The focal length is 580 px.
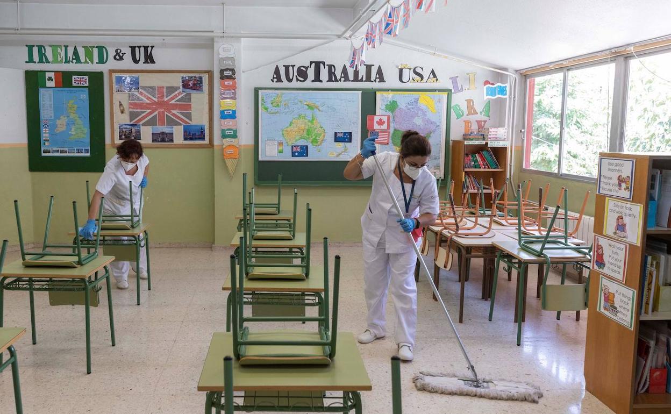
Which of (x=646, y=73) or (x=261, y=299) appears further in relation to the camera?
(x=646, y=73)

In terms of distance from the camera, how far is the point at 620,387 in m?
2.82

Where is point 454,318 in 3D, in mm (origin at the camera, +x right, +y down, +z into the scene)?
(892, 832, 4324)

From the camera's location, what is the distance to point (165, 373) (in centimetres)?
324

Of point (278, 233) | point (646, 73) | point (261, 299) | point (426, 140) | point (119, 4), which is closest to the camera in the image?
point (261, 299)

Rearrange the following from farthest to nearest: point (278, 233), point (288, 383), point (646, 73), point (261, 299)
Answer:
point (646, 73) → point (278, 233) → point (261, 299) → point (288, 383)

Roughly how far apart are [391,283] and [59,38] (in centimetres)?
506

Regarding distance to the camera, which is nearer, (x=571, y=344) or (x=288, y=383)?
(x=288, y=383)

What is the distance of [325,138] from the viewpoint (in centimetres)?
677

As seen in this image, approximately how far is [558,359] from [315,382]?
2.39 meters

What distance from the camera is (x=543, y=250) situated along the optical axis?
12.3 feet

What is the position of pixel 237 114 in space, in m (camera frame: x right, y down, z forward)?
(-1.12, -1.05, 6.56)

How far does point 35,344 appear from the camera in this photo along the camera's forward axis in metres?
3.67

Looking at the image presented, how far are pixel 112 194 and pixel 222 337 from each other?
3.31 meters

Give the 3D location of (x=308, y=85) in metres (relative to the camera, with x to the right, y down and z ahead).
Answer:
(-0.31, -1.41, 6.70)

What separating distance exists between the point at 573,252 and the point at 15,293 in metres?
4.45

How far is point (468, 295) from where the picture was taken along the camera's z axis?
494 centimetres

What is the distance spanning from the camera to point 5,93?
6.36 metres

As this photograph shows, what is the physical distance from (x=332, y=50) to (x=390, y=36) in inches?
26.6

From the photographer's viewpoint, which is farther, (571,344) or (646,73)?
(646,73)

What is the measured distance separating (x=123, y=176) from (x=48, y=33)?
99.4 inches

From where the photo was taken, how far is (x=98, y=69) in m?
6.54

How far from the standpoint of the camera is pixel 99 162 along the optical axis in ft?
21.8
